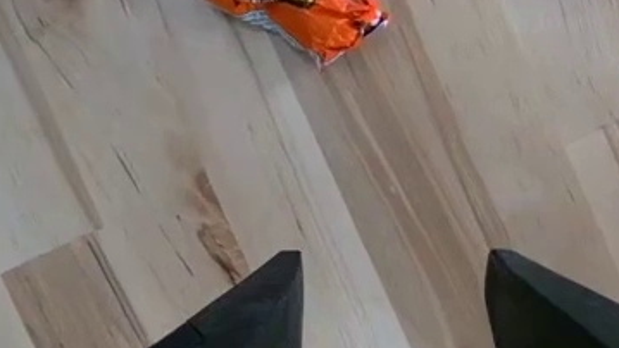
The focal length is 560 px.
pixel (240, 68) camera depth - 219 mm
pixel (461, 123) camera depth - 216 mm
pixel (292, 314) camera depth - 91 mm
